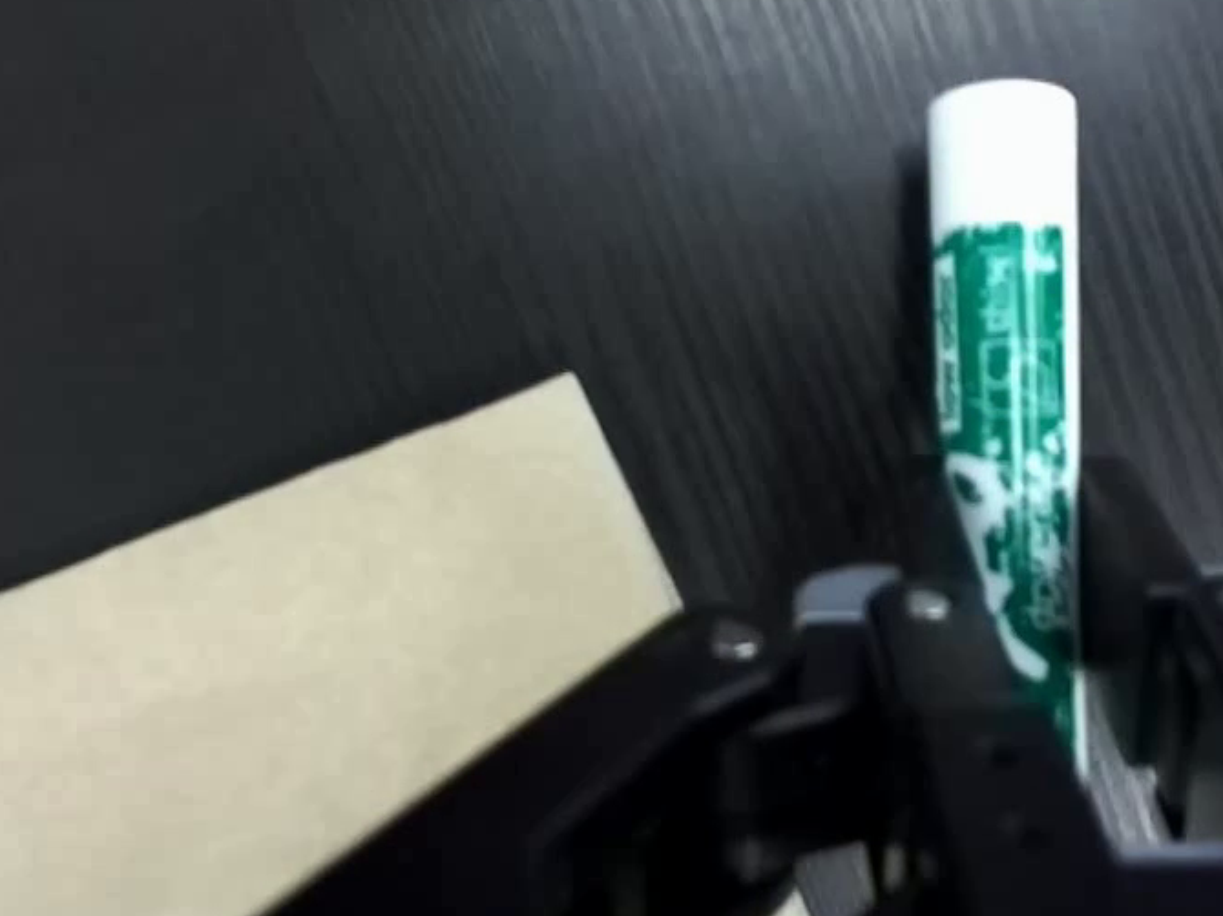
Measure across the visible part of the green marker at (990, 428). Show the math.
Physical size ≈ 1.7 cm
Edge pixels: (937, 429), (1080, 427)
Size in the image = √((1080 − 937)² + (429 − 427)²) = 143 px
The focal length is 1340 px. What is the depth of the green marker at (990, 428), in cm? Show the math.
Depth = focal length × physical size / size in the image = 1340 × 1.7 / 143 = 15.9 cm
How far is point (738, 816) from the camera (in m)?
0.12
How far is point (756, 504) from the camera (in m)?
0.19
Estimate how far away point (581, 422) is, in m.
0.19
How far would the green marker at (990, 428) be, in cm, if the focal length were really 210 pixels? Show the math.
Depth = focal length × physical size / size in the image = 210 × 1.7 / 143 = 2.5 cm
